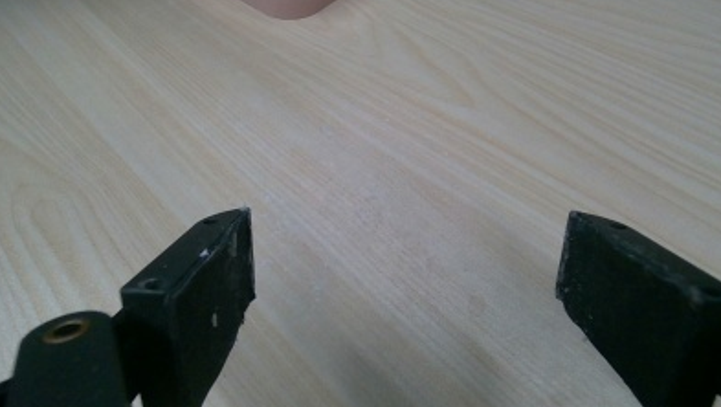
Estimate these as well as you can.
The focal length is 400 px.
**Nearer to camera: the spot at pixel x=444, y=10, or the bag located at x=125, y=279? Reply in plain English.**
I don't see any bag in this image.

**I want to know how far the spot at pixel x=206, y=162 is from the camera. Reply in plain English.**
The camera is 0.172 metres from the spot at pixel x=206, y=162.

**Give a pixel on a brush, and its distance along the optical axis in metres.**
I'd need a view that shows the brush, and this one doesn't.

**How far does the camera sit from the spot at pixel x=428, y=94? Reply in plain English.**
I'd say 0.191 metres.

